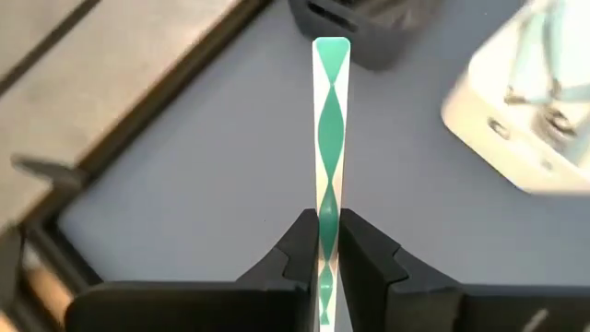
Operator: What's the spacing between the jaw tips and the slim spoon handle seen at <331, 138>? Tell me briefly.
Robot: Distance is 39 mm.
